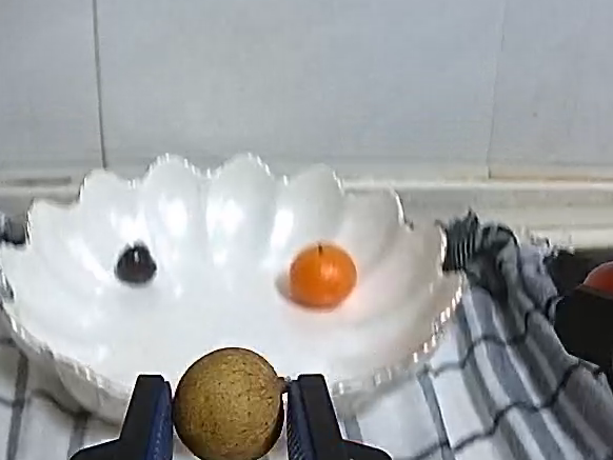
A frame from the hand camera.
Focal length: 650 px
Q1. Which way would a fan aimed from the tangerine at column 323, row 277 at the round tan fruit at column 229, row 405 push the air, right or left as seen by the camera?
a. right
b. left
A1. b

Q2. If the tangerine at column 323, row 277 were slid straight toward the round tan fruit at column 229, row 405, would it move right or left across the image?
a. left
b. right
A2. a

